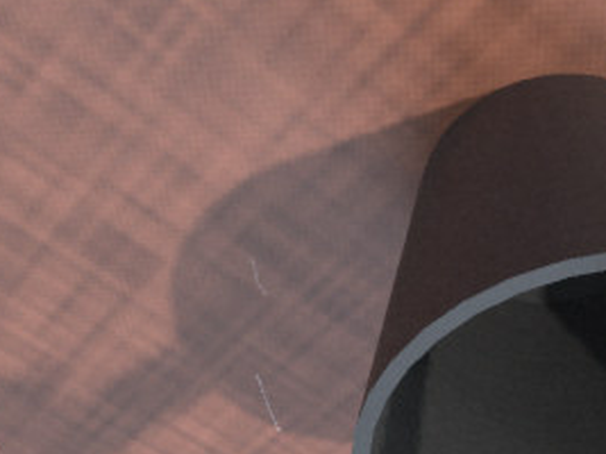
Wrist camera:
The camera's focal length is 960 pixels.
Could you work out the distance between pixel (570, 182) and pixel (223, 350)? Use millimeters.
Roughly 127 mm.

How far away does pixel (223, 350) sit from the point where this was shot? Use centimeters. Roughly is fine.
Roughly 25 cm.

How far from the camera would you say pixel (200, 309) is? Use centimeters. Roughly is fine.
Roughly 25 cm.

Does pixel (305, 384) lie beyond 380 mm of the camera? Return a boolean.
False

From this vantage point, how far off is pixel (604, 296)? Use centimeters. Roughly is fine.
Roughly 23 cm.

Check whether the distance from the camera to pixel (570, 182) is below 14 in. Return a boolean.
True

